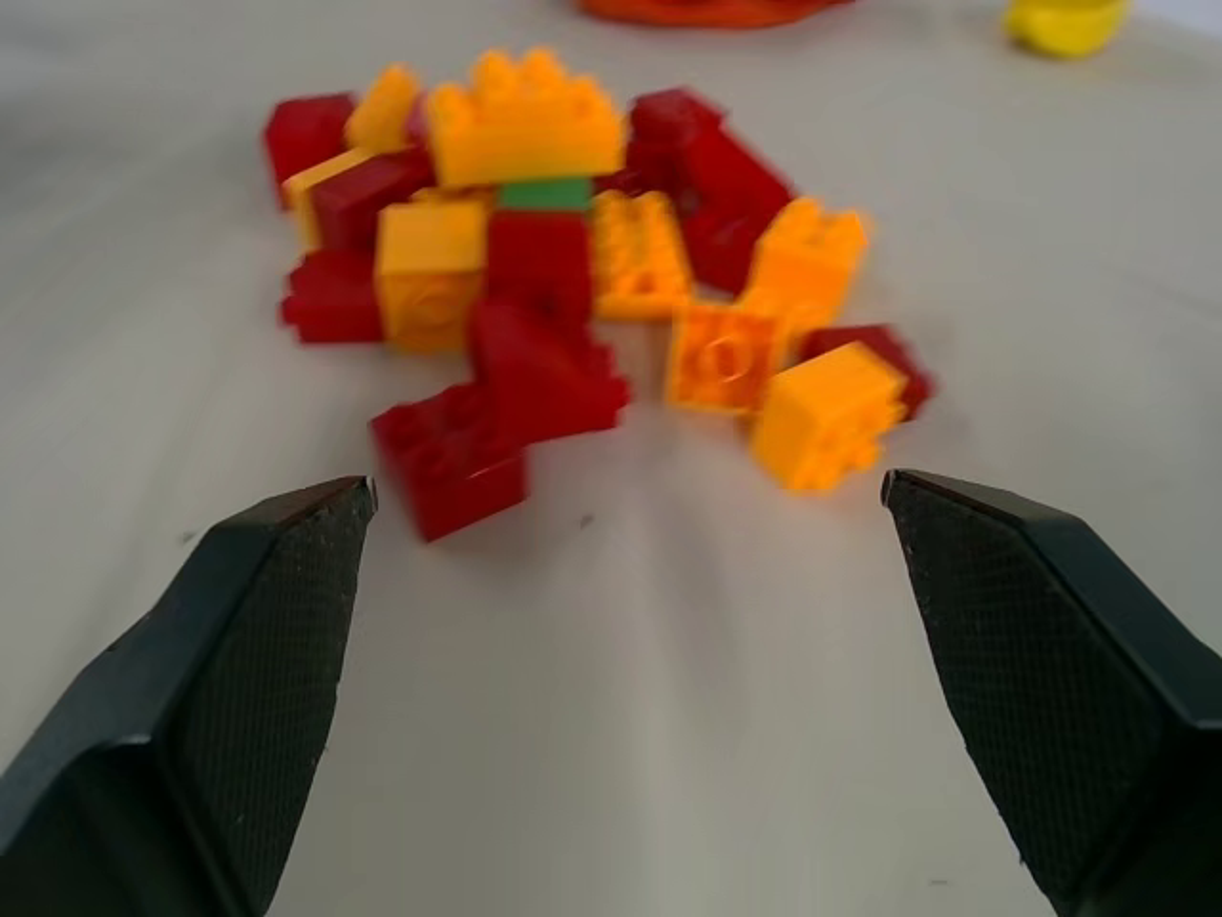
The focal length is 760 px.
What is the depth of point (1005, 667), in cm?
7.5
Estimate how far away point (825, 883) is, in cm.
13.7
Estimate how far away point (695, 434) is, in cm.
21.6
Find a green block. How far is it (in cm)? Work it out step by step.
Pixel: (558, 191)
Edge pixels: (499, 194), (590, 194)
Size in pixels = 590 - 499 = 91 px
Actual size ≈ 2.9 cm
Distance from the camera = focal length · actual size / size in pixels = 760 · 2.9 / 91 = 24.2 cm
